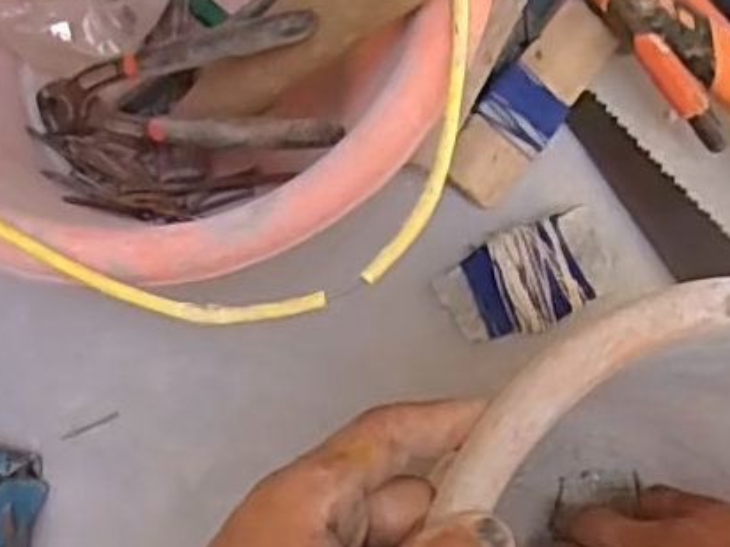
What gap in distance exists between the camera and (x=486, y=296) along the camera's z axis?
0.533m

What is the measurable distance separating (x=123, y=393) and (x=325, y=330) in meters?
0.114

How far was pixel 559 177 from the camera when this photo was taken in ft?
1.827

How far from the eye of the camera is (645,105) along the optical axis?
55.8cm

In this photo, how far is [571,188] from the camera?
55.6cm

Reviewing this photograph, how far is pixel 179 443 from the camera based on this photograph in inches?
20.90

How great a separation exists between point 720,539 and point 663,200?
0.660 feet

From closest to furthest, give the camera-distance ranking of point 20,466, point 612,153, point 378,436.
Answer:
point 378,436 → point 20,466 → point 612,153

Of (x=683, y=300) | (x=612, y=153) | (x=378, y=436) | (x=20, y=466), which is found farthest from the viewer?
(x=612, y=153)

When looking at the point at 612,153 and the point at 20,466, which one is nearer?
the point at 20,466

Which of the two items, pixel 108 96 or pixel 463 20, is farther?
pixel 108 96

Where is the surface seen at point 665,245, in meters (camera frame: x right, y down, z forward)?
(0.160, -0.015, 0.551)

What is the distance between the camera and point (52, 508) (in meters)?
0.527

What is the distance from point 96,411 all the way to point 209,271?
0.208 meters

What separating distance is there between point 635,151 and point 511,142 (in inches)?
2.91

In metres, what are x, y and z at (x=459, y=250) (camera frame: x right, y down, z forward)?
(0.050, -0.012, 0.537)

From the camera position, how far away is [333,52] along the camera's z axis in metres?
0.404

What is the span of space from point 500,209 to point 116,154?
0.214m

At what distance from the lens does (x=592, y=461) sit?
51.6 cm

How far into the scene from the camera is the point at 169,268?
0.356 metres

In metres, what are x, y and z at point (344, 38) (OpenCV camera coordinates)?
(-0.008, -0.093, 0.397)

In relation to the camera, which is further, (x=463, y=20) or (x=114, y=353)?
(x=114, y=353)

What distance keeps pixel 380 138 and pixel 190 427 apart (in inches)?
9.21
